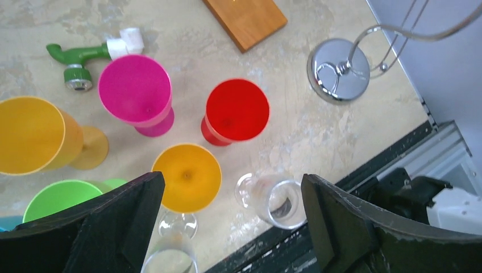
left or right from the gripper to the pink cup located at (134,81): Left.
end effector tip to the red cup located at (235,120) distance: 0.26 metres.
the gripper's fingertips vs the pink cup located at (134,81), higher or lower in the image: Lower.
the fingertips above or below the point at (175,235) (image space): Above.
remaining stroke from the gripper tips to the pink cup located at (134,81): 0.20 metres.
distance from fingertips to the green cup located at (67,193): 0.23 metres.
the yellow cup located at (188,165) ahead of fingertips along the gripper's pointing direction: 0.14 metres.
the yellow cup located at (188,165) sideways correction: 0.08 metres left.
